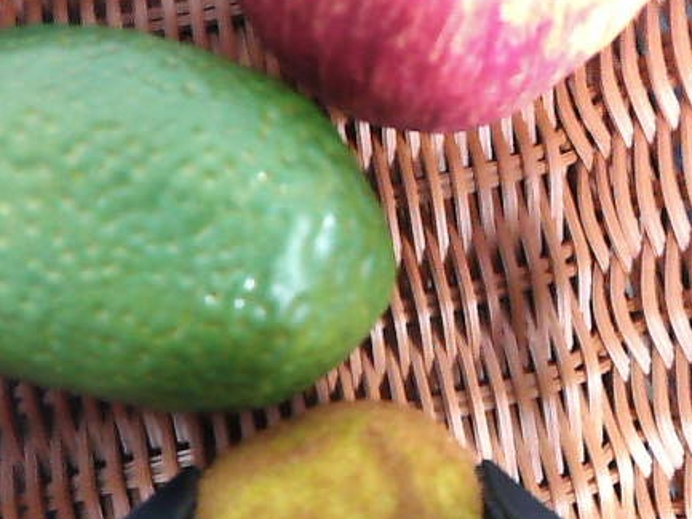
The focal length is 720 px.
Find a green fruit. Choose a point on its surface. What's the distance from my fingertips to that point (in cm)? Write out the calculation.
Where the fingertips would meet: pixel (348, 485), depth ≈ 12.3 cm
Green fruit: pixel (130, 221), depth ≈ 9.6 cm
Ahead = object depth - fingertip depth = 9.6 - 12.3 = -2.7 cm
Right of the fingertips ≈ -2.9 cm
Down from the fingertips ≈ -4.2 cm
Distance = √(ahead² + right² + down²) = √((-2.7)² + (-2.9)² + (-4.2)²) = 5.8 cm
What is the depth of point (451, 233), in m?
0.155
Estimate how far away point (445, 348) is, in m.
0.155
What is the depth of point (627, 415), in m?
0.155
